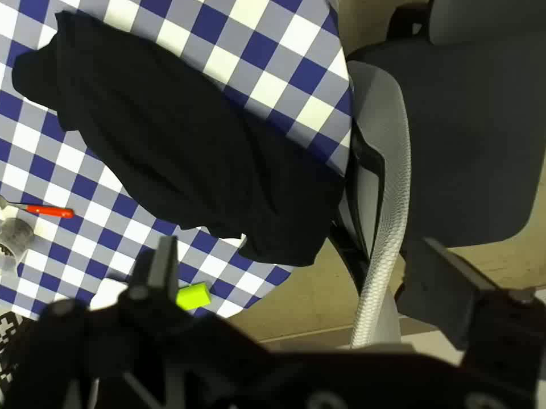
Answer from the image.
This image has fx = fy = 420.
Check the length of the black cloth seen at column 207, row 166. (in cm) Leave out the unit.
53
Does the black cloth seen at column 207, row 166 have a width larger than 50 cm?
Nope.
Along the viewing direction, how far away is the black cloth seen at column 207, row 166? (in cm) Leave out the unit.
65
